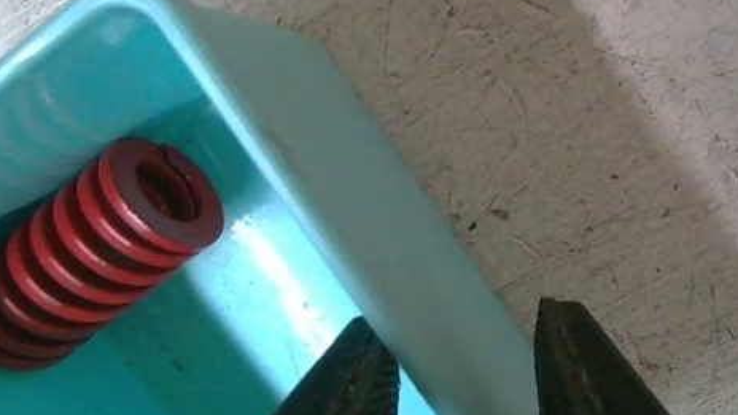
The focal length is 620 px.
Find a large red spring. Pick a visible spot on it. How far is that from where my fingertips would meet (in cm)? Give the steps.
Where the fingertips would meet: at (454, 337), depth ~ 9.6 cm
Large red spring: at (140, 210), depth ~ 12.2 cm
Ahead = object depth - fingertip depth = 12.2 - 9.6 = 2.6 cm
Right of the fingertips ~ -6.2 cm
Down from the fingertips ~ -1.6 cm
Total distance = sqrt(ahead**2 + right**2 + down**2) = sqrt(2.6**2 + (-6.2)**2 + (-1.6)**2) = 6.9 cm
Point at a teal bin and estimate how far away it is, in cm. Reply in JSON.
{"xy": [334, 237], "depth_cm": 7.9}
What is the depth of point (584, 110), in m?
0.141
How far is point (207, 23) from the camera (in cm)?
8.1
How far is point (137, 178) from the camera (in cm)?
13.1
